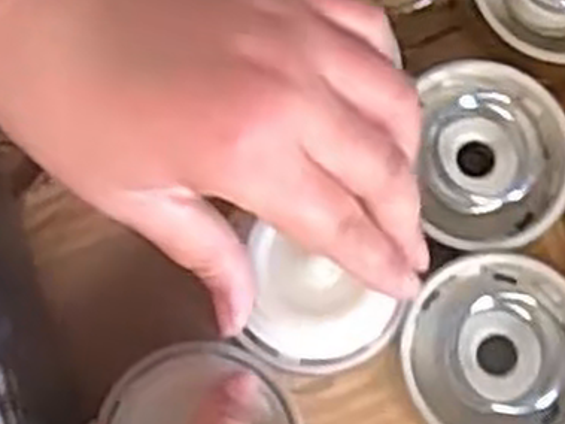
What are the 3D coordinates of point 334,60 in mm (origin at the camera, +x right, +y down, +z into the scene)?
(15, -44, 322)

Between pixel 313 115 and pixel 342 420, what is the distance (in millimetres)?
135

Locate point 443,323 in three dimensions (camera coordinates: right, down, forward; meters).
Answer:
(0.057, 0.039, 0.398)

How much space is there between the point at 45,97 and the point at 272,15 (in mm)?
68

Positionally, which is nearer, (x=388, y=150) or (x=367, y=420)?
(x=388, y=150)

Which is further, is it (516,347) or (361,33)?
(516,347)

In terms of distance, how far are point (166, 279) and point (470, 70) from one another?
0.134m

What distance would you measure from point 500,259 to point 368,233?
7.1 centimetres

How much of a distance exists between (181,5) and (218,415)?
0.121 meters

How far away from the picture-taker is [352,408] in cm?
40.4

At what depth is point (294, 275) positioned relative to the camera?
363 millimetres

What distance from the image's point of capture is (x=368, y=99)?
12.90 inches

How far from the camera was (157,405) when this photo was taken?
1.150 ft

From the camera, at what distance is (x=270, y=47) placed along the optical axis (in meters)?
0.311

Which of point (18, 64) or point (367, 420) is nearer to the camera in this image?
point (18, 64)

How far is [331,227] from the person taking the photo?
33.1cm

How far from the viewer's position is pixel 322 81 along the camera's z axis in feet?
1.040

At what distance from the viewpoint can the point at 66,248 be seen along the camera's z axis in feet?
1.334

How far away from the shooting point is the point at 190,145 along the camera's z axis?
0.302m

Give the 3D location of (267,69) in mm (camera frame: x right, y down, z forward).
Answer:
(-4, -39, 308)
